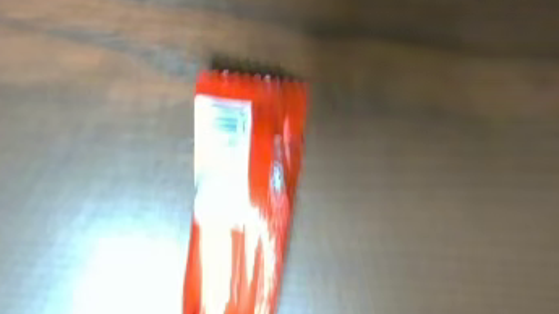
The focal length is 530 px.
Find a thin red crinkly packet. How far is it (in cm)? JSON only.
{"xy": [248, 106], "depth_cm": 14.6}
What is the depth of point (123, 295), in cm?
17.2
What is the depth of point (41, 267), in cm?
17.1
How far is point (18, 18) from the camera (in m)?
0.152
